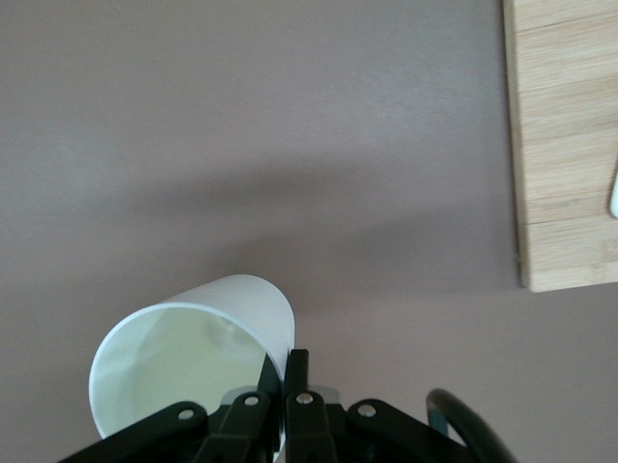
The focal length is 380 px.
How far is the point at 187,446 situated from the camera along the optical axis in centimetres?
10.5

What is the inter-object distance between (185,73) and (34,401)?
33.8cm

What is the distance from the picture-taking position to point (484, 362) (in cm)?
31.5

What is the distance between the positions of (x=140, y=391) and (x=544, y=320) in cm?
30.1

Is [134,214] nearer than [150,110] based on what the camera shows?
No

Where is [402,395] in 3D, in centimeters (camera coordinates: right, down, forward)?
(8.0, 14.4, 32.7)

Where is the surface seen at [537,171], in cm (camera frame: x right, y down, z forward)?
(16.0, -4.4, 26.2)

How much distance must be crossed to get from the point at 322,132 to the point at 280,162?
0.039 meters

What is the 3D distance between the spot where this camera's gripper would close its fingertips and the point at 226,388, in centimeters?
5.0

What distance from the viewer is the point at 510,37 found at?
0.249m

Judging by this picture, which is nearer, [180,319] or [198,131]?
[180,319]

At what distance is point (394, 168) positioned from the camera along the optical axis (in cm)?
28.2

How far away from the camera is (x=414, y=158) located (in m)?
0.279

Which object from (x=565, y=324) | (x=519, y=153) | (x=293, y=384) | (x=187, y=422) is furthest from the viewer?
(x=565, y=324)

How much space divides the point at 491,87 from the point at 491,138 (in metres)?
0.036

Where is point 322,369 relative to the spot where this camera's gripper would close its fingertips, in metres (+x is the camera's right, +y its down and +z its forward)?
(0.020, 0.060, 0.162)

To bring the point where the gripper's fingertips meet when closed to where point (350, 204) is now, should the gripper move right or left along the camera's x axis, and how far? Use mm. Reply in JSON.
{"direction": "right", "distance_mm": 41}

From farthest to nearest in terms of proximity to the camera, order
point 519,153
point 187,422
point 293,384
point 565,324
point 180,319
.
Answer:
point 565,324 → point 519,153 → point 180,319 → point 293,384 → point 187,422

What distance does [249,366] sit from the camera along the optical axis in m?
0.209

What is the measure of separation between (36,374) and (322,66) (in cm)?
37.5

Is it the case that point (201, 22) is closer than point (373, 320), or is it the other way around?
point (201, 22)

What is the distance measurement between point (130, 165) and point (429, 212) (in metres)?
0.237

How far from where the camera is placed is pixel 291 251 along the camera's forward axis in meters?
0.303

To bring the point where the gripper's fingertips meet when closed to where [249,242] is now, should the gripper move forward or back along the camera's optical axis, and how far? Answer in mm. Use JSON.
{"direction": "forward", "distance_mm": 139}

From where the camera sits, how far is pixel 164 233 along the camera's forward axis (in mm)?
306

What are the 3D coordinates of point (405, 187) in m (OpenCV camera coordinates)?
(0.072, -0.035, 0.285)

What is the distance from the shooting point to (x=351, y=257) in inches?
11.83
